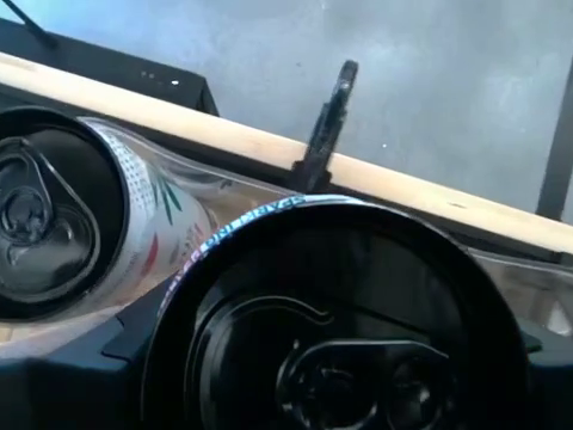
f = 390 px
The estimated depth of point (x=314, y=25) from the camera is 116.4 cm.
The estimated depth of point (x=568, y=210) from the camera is 110.8 cm.
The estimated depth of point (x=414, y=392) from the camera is 7.1 cm.
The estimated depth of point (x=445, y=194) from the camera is 26.0 cm.
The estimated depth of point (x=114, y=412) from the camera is 5.0 cm.
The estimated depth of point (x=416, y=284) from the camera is 7.6 cm.
